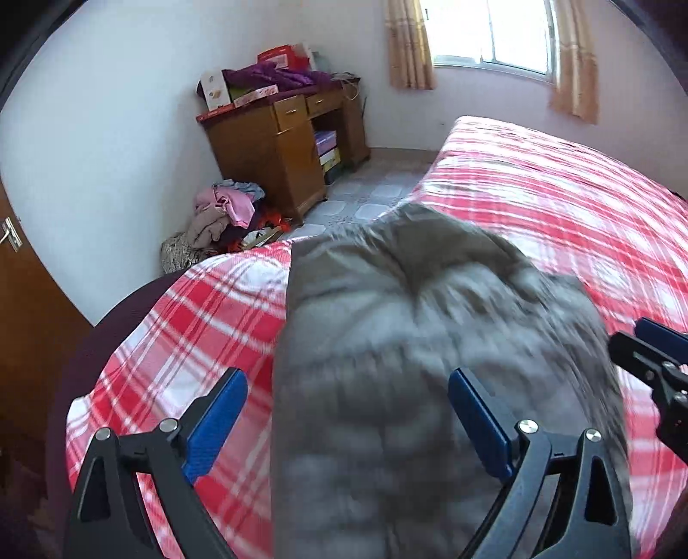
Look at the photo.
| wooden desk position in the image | column 280, row 145 |
